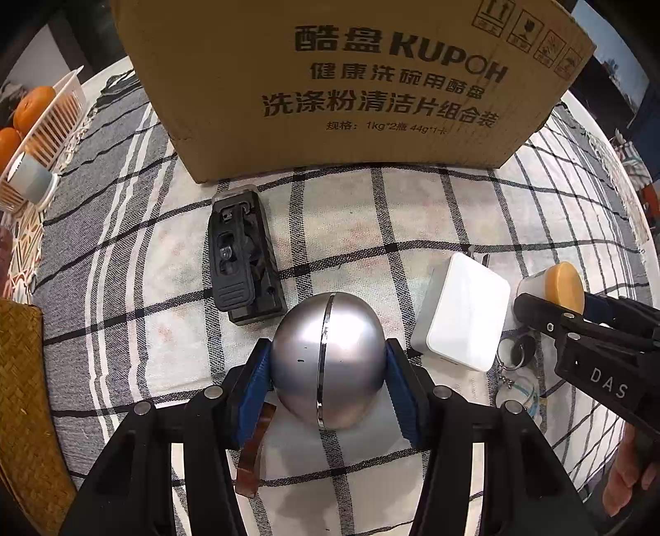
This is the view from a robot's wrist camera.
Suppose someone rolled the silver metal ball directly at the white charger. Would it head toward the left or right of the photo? Right.
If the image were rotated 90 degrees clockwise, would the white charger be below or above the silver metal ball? Below.
